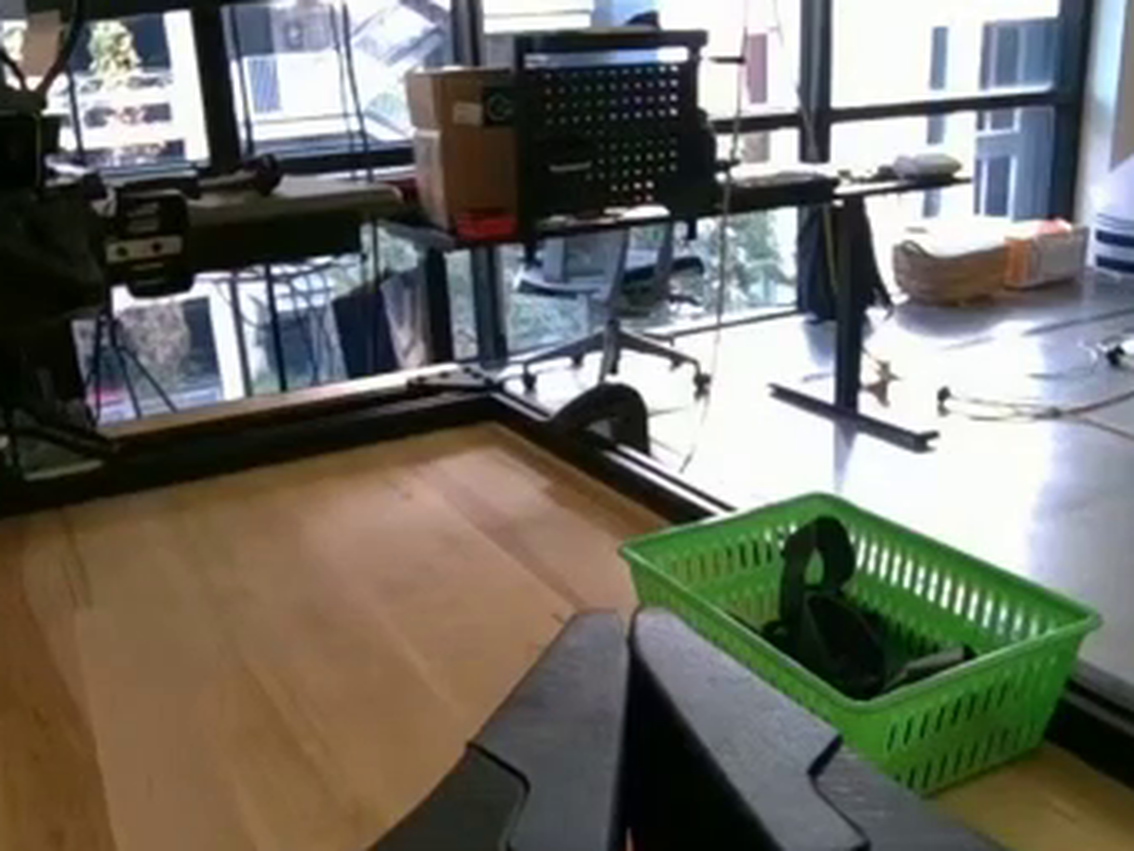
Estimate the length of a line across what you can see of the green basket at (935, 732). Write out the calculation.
True size ≈ 16.1 cm
Edges: (664, 531), (1046, 722)
Size in the image = √((1046 − 664)² + (722 − 531)²) = 427 px
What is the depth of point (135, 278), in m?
0.59
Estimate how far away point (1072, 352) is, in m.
3.96
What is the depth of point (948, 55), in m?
4.63
